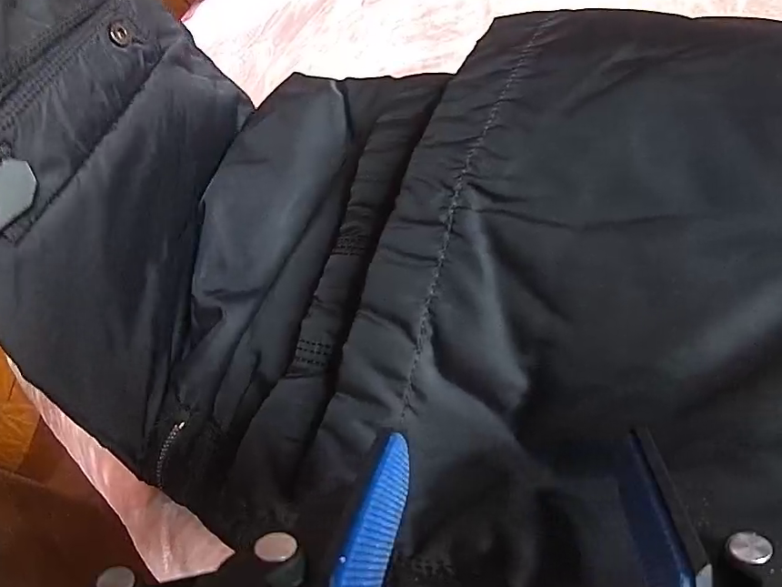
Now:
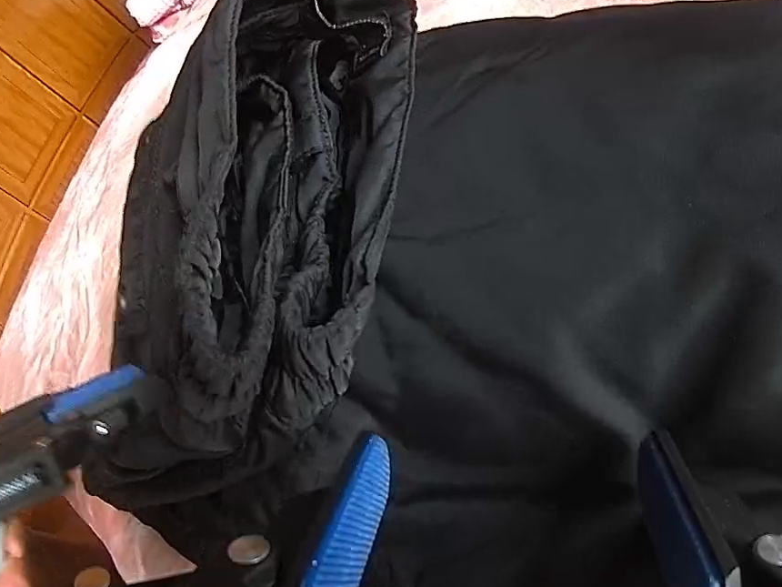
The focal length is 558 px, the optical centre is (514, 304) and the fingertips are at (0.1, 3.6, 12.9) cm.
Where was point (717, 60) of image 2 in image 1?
out of view
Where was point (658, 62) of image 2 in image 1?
out of view
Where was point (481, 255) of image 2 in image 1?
[638, 253]
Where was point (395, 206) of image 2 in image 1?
[525, 187]
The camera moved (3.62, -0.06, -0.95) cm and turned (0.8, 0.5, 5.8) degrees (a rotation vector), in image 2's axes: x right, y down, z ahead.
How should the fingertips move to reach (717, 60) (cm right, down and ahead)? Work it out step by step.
Match in image 1: out of view, so can't triangulate
Depth ≈ 13.1 cm
Right of the camera ≈ 5.4 cm
Down from the camera ≈ -6.5 cm
Offset = (right, down, depth) - fingertips = (5.4, -6.5, 13.1) - (0.1, 3.6, 12.9) = (5.3, -10.1, 0.2) cm
Would closing now pinch that exact spot? no
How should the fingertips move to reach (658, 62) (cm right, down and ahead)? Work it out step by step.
Match in image 1: out of view, so can't triangulate
Depth ≈ 13.9 cm
Right of the camera ≈ 4.0 cm
Down from the camera ≈ -6.6 cm
Offset = (right, down, depth) - fingertips = (4.0, -6.6, 13.9) - (0.1, 3.6, 12.9) = (3.9, -10.2, 1.0) cm
Would closing now pinch that exact spot? no
